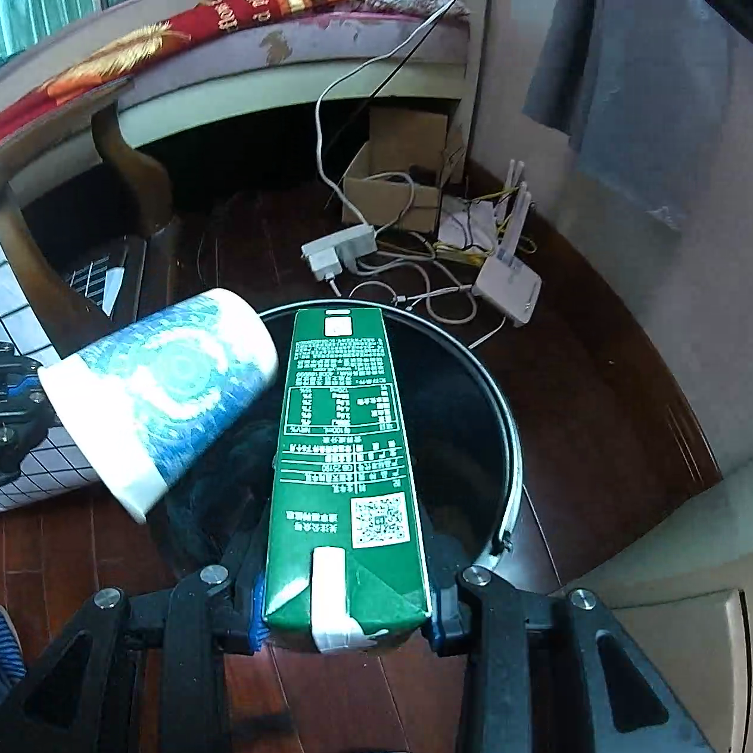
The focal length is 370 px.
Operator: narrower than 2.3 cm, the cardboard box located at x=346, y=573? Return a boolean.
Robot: False
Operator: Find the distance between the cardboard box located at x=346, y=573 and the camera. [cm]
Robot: 7.7 cm.
